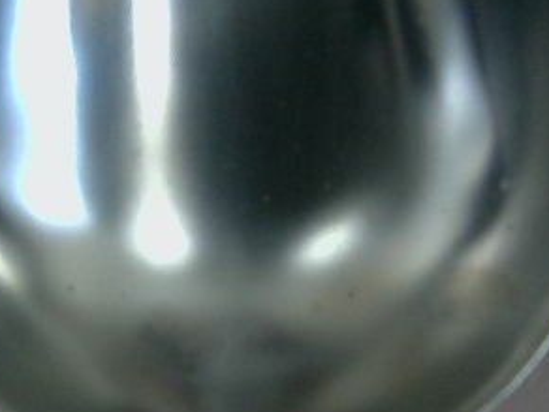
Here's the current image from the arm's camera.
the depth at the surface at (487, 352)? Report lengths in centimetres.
The surface at (487, 352) sits about 11.4 centimetres away.
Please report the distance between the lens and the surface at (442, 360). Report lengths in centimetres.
Its depth is about 11.0 centimetres.
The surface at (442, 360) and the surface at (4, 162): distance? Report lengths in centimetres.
roughly 6.0 centimetres
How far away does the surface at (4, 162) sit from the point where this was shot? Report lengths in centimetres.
It's 10.7 centimetres away.
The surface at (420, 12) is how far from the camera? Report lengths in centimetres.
11.7 centimetres or so.
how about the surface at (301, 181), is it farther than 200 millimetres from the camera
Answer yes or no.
No
